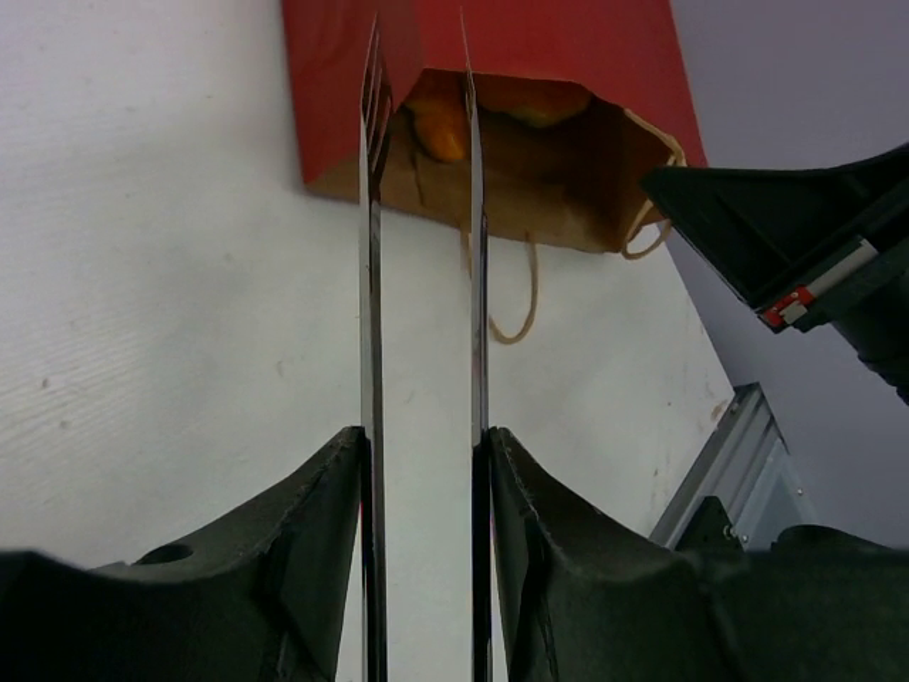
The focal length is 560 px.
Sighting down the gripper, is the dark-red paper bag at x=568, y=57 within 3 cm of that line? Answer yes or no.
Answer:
No
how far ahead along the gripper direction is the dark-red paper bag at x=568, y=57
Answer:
The gripper's remaining advance to be level with the dark-red paper bag at x=568, y=57 is 0.24 m.
